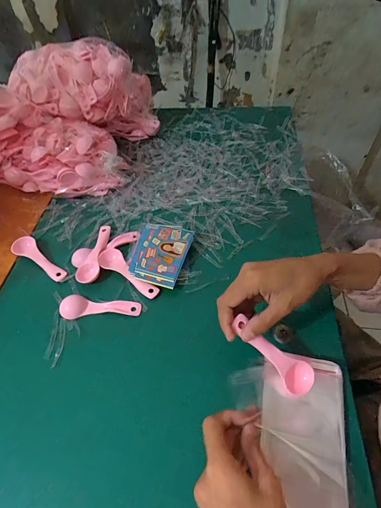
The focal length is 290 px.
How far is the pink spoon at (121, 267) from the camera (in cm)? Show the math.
Edges: (101, 253), (159, 291)
Actual size across the line of sight ≈ 10.4 cm
Size in the image = √((159 − 101)² + (291 − 253)²) = 69 px
Distance = focal length × actual size ÷ size in the image = 290 × 10.4 ÷ 69 = 43.7 cm
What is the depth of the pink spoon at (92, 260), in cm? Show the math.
Edges: (107, 225), (83, 283)
Actual size across the line of sight ≈ 9.9 cm
Size in the image = √((107 − 83)² + (283 − 225)²) = 63 px
Distance = focal length × actual size ÷ size in the image = 290 × 9.9 ÷ 63 = 45.6 cm
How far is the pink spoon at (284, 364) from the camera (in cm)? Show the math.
Edges: (232, 326), (312, 387)
Actual size across the line of sight ≈ 10.6 cm
Size in the image = √((312 − 232)² + (387 − 326)²) = 101 px
Distance = focal length × actual size ÷ size in the image = 290 × 10.6 ÷ 101 = 30.4 cm
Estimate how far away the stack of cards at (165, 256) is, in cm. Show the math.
Edges: (172, 225), (149, 283)
Actual size across the line of sight ≈ 9.6 cm
Size in the image = √((172 − 149)² + (283 − 225)²) = 62 px
Distance = focal length × actual size ÷ size in the image = 290 × 9.6 ÷ 62 = 44.9 cm
